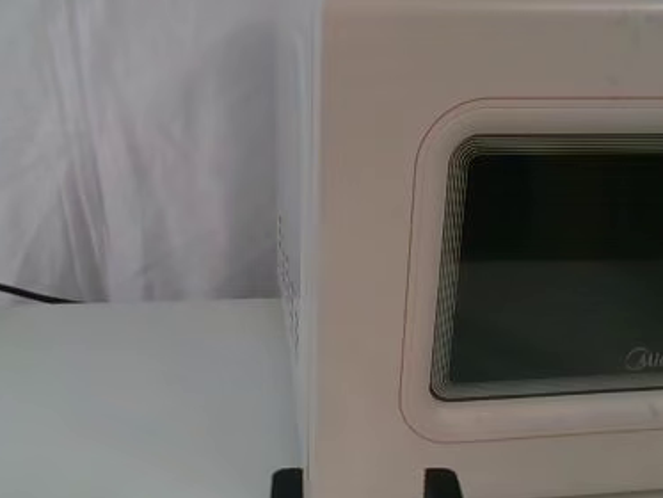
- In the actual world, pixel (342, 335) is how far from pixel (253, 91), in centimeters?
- 34.8 cm
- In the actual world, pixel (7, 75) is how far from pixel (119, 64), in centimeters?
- 9.2 cm
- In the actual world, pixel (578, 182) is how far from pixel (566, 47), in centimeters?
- 5.9 cm
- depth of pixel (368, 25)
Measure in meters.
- 0.255 m
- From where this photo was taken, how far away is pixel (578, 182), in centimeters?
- 29.7 cm
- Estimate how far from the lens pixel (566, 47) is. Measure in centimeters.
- 26.7 cm
